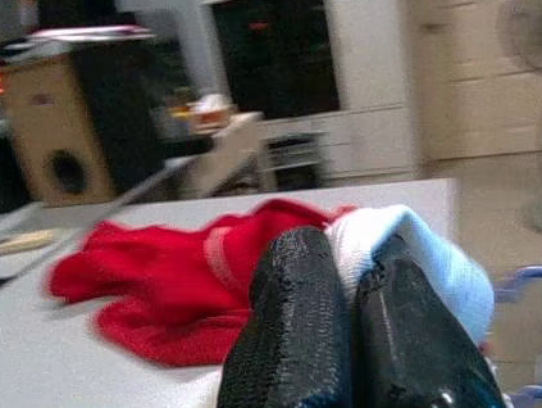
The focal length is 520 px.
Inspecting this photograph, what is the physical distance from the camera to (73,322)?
700mm

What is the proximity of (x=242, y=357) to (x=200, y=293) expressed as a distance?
520 millimetres

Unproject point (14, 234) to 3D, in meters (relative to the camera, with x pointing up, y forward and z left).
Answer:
(-0.060, 1.052, 0.507)

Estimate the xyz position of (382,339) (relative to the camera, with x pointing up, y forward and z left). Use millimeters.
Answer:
(-17, 64, -14)

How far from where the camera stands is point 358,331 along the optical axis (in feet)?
0.23

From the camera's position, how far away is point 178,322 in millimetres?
587

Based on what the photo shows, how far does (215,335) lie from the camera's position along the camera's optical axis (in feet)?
1.84

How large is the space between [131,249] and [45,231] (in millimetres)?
329

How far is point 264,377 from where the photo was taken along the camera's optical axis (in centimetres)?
6.1

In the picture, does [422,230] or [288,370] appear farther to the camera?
[422,230]

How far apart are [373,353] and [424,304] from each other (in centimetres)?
1.0

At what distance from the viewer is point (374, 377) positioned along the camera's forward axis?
0.200ft

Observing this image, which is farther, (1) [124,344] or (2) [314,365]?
(1) [124,344]

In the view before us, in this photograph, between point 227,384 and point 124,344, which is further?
point 124,344

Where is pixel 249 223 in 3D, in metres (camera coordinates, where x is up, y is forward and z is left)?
(-0.024, 0.613, 0.025)

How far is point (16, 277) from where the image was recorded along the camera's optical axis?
869 millimetres

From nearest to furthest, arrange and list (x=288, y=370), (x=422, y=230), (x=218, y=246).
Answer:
(x=288, y=370) → (x=422, y=230) → (x=218, y=246)

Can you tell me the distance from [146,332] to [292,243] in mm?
559

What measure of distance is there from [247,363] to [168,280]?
52.7cm

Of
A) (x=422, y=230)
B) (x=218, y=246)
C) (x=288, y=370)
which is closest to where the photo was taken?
(x=288, y=370)

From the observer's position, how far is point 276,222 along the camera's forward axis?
0.62 m

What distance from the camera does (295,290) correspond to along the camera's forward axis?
0.236 feet

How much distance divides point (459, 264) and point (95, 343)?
608 mm
